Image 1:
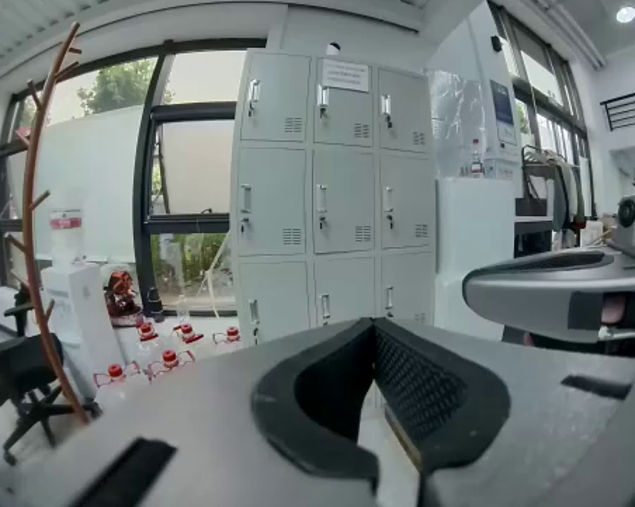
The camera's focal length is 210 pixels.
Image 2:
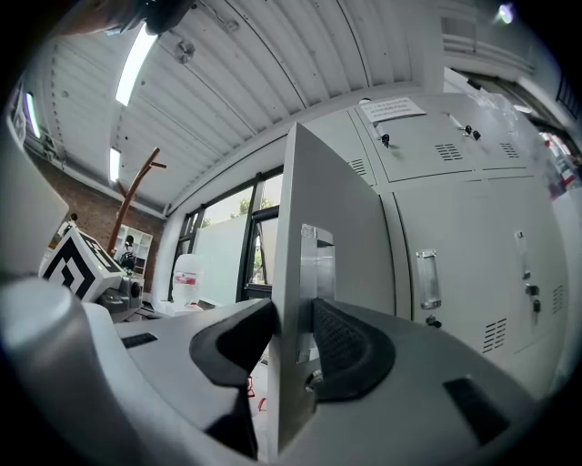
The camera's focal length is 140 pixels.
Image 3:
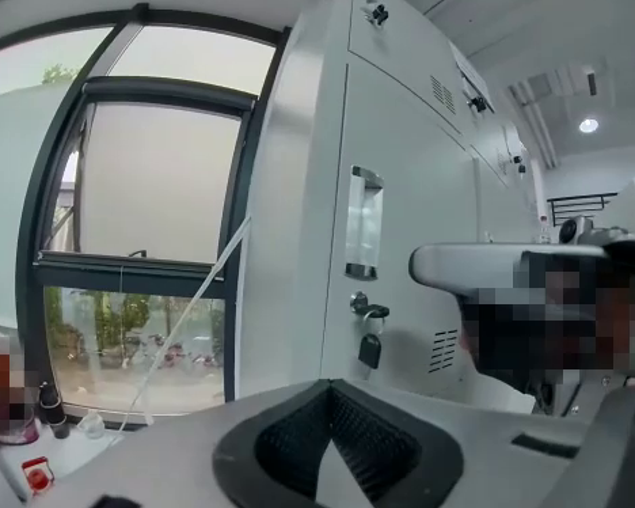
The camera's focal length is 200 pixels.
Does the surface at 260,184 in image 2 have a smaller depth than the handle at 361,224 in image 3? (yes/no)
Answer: no
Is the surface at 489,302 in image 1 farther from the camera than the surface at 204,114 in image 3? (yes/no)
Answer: no
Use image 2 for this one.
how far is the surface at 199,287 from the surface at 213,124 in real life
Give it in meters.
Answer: 1.893 m
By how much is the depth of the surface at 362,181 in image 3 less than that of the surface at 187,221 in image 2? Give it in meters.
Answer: 2.736 m
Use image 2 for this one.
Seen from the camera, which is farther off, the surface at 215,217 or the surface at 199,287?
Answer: the surface at 215,217
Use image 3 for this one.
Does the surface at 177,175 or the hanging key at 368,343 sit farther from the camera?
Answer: the surface at 177,175
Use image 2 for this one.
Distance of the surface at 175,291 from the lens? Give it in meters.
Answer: 0.939 m
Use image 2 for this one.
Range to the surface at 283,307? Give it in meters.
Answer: 0.094 m
